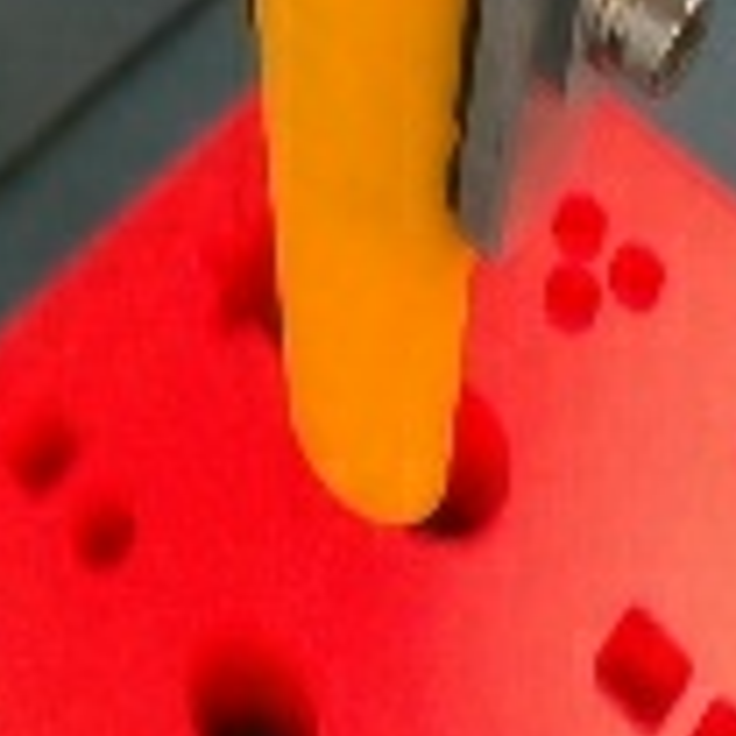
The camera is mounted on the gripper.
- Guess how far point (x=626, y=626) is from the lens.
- 28.1 cm
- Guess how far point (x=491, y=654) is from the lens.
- 27.1 cm
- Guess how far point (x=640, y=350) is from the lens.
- 31.0 cm
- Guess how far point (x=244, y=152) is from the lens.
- 33.6 cm
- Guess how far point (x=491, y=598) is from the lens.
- 27.7 cm
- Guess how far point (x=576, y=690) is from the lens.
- 26.8 cm
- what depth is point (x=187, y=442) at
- 29.3 cm
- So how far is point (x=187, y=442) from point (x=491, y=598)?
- 8.4 cm
